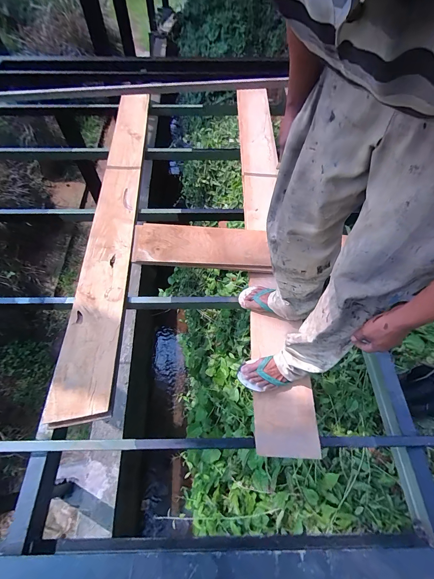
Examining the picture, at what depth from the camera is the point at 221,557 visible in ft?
2.310

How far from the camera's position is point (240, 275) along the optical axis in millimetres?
1464

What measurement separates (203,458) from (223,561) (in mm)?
588

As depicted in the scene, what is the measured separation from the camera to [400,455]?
912 millimetres

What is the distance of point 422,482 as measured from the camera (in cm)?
84.7

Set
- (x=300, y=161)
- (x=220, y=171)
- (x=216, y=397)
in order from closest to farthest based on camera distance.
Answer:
(x=300, y=161) → (x=216, y=397) → (x=220, y=171)

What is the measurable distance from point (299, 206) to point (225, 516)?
1.260 m

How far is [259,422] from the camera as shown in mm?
832

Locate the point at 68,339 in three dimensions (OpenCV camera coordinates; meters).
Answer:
(-0.530, 0.179, 0.964)

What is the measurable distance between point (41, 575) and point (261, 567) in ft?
1.939

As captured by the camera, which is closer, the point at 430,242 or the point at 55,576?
the point at 430,242

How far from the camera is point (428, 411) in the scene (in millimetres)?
1140

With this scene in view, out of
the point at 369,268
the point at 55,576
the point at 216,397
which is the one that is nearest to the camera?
the point at 369,268

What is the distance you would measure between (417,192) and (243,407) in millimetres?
1090

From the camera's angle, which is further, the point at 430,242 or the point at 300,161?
the point at 300,161

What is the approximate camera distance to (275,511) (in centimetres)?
104.6

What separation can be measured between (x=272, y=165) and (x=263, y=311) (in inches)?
37.43

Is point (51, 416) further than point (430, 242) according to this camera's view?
Yes

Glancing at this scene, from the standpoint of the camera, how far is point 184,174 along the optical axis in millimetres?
2650

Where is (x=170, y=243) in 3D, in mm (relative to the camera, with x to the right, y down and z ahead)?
(-180, -180, 1048)

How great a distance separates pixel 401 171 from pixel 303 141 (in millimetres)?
233

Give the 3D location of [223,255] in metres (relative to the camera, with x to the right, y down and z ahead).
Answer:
(0.028, -0.136, 1.083)

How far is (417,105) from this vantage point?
22.0 centimetres
